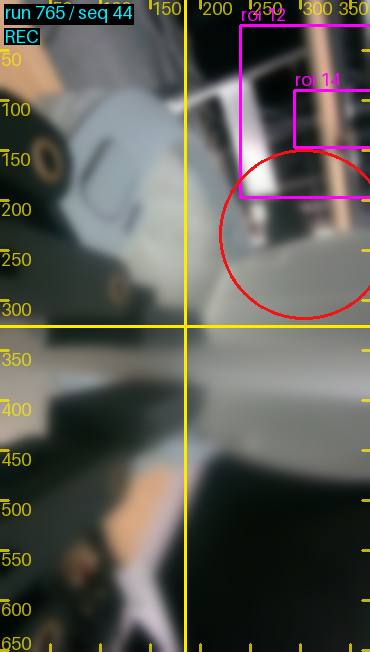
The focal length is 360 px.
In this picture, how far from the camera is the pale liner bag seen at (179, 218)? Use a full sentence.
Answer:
In this image, the depth of the pale liner bag seen at (179, 218) is roughly 29.3 cm.
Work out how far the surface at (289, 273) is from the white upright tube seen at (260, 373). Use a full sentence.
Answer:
The direct distance between the surface at (289, 273) and the white upright tube seen at (260, 373) works out to 19.3 cm.
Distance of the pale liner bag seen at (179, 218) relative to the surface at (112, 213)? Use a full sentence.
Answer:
The direct distance between the surface at (112, 213) and the pale liner bag seen at (179, 218) works out to 14.5 cm.
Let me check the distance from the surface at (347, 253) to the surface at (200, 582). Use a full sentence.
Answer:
The direct distance between the surface at (347, 253) and the surface at (200, 582) works out to 130.3 cm.
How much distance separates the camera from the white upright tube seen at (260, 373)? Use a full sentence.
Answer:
Relative to the camera, the white upright tube seen at (260, 373) sits at a depth of 9.2 cm.
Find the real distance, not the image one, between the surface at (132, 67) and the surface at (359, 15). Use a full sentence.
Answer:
The distance from the surface at (132, 67) to the surface at (359, 15) is 86.6 cm.
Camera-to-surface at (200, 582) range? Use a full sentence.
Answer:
Seen from the camera, the surface at (200, 582) lies at a depth of 118.4 cm.
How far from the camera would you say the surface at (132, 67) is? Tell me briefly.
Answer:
The depth at the surface at (132, 67) is 148.5 cm.
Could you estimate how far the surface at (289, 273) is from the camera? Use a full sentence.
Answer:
Relative to the camera, the surface at (289, 273) sits at a depth of 26.8 cm.
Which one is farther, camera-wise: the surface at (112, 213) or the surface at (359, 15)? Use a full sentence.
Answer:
Of the two, the surface at (112, 213) and the surface at (359, 15), the farther is the surface at (359, 15).
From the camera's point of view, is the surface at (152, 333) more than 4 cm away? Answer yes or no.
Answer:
yes
